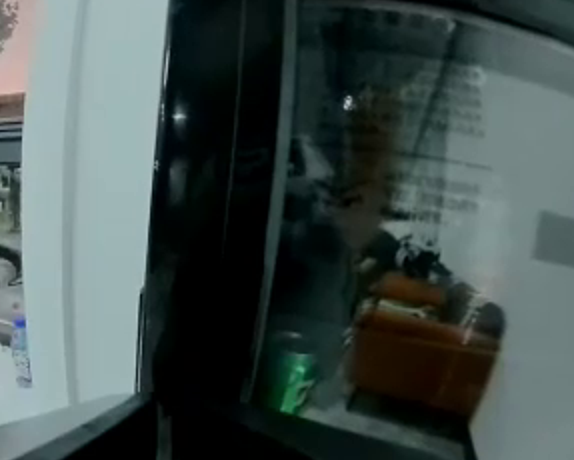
> distance the spot at pixel (89, 185) and the spot at pixel (61, 51)
Answer in inches.
10.1 inches
> For the log: distance between the spot at pixel (107, 329) and the spot at pixel (143, 91)? Answer in inches.
17.3 inches
> From where this photo was taken, how far away is the spot at pixel (61, 51)? Answer in inches.
15.3 inches
> More than 7 inches between the camera and the spot at pixel (89, 185)?
yes
> Check whether the spot at pixel (55, 115) lies at a greater depth than the spot at pixel (107, 329).
no
> Work out how far the spot at pixel (25, 75) is from the spot at pixel (55, 115). Answer in inches.
19.3 inches
> Camera-wise, the spot at pixel (25, 75) or the spot at pixel (143, 91), which is closer?
the spot at pixel (143, 91)
